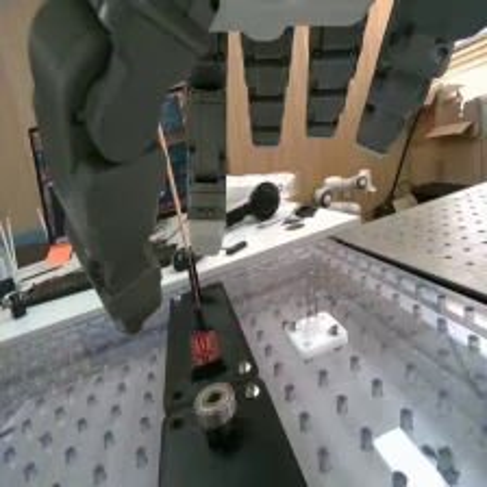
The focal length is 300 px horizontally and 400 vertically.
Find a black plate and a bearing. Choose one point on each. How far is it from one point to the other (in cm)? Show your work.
Black plate: at (246, 440), depth ≈ 16.0 cm
Bearing: at (216, 405), depth ≈ 16.3 cm
Offset across the image ≈ 2.1 cm
Depth offset = 16.3 - 16.0 = 0.3 cm
Straight-line distance = sqrt(offset across the image^2 + depth offset^2) = sqrt(2.1^2 + 0.3^2) = 2.1 cm
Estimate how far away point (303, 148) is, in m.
2.68
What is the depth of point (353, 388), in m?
0.19
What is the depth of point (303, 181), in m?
2.69
